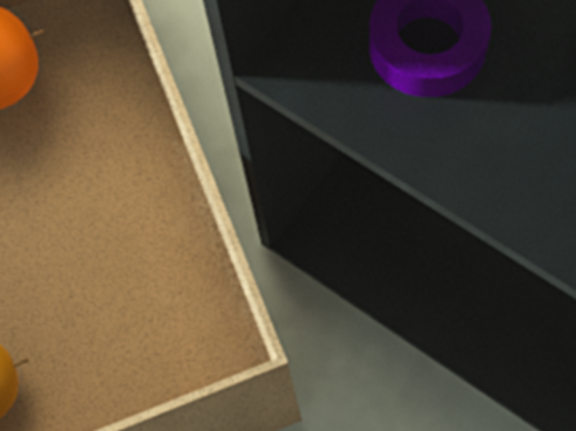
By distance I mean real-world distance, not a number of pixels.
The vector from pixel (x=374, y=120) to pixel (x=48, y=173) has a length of 361 mm.
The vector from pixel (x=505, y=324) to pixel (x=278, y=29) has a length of 301 mm.
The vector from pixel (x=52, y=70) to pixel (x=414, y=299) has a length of 334 mm.
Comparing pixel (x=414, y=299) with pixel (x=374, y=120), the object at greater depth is pixel (x=414, y=299).
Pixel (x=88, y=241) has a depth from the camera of 770 mm.
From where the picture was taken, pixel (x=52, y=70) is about 824 mm away.
